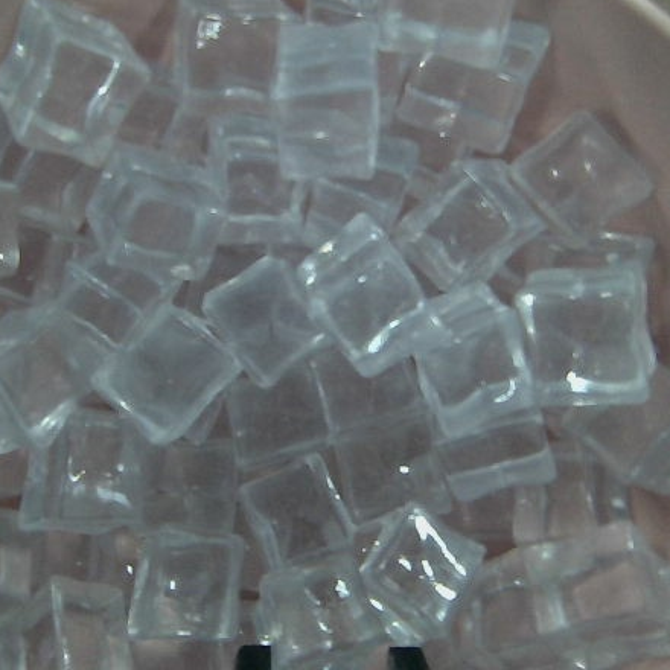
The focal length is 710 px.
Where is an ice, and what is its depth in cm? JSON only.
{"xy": [69, 79], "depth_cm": 15.4}
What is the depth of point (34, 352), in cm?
16.0
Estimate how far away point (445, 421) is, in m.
0.166
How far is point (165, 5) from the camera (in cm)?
15.8
